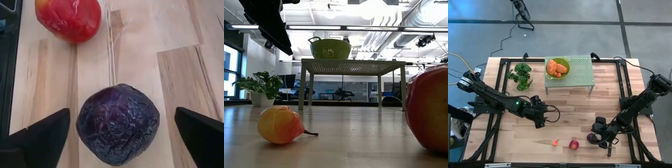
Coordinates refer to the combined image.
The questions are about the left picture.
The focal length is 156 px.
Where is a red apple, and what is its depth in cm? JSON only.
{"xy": [68, 17], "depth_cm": 14.0}
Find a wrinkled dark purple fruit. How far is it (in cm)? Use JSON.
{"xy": [117, 123], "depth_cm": 9.7}
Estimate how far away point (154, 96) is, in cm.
15.0
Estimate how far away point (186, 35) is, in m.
0.15
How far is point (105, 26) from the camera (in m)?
0.18
